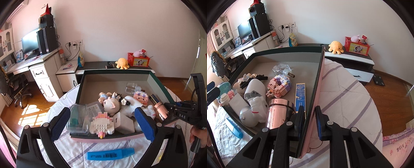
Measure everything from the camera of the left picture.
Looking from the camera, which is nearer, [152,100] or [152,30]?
[152,100]

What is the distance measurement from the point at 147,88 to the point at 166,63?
5.686 feet

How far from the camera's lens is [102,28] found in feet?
3.197

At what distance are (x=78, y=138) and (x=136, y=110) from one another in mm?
119

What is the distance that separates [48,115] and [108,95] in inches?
8.12

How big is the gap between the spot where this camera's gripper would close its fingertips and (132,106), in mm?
89

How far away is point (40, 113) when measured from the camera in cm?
93.1

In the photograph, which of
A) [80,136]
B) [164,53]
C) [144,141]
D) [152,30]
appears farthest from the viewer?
[164,53]

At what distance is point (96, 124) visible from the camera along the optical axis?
12.6cm

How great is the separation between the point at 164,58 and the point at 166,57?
8.1 cm

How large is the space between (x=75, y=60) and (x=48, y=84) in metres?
0.610

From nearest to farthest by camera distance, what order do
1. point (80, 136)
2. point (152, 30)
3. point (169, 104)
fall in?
1. point (80, 136)
2. point (169, 104)
3. point (152, 30)

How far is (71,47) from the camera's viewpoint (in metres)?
1.110

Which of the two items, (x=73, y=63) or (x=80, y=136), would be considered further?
(x=73, y=63)

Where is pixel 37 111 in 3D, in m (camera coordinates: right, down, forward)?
(-1.071, 0.446, 0.935)

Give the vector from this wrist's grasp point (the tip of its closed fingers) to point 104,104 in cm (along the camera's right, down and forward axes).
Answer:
(0.7, 1.0, 5.5)

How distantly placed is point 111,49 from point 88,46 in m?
0.376

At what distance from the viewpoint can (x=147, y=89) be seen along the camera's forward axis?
0.934 feet

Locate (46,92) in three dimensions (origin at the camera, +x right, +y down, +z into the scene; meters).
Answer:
(-0.824, 0.112, 0.987)

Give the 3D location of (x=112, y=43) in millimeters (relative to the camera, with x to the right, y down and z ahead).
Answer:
(177, -656, 1132)

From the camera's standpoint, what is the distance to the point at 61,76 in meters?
1.009

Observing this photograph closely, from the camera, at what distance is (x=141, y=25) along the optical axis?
919 mm

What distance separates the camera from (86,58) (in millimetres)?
1261

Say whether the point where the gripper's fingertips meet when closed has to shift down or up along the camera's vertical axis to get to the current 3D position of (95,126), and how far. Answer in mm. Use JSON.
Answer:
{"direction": "down", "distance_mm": 38}

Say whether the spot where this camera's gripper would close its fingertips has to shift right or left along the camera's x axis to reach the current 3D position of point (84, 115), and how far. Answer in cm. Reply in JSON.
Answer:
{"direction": "left", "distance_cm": 3.1}

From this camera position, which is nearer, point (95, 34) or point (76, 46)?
point (95, 34)

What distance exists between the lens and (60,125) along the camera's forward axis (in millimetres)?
76
